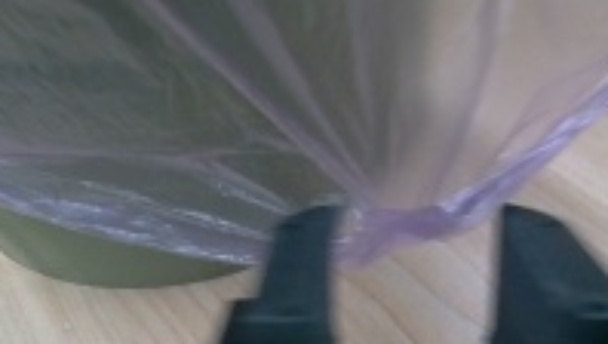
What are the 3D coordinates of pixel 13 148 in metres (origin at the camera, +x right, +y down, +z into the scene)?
(-0.061, -0.005, 0.147)

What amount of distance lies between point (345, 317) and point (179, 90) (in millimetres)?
84

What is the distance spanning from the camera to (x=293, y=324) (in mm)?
72

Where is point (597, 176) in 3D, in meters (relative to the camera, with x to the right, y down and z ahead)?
(0.089, 0.001, 0.196)

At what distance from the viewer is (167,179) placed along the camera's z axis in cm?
15.1

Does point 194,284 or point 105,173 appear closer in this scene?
point 105,173

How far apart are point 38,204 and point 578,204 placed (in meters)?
0.146

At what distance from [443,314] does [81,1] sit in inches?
4.60

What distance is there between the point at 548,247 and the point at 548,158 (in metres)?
0.124

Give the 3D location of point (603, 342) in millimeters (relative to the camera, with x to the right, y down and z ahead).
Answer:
(33, 19, 70)

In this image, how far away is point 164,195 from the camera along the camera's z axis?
15.7 cm

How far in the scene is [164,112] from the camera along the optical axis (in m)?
0.126

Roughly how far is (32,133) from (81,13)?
52 mm

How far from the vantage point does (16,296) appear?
196 millimetres

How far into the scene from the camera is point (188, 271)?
0.187 metres

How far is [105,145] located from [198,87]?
0.039 m

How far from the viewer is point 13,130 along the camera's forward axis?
14.3cm

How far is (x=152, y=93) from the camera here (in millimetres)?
121

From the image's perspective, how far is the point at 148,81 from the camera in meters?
0.116
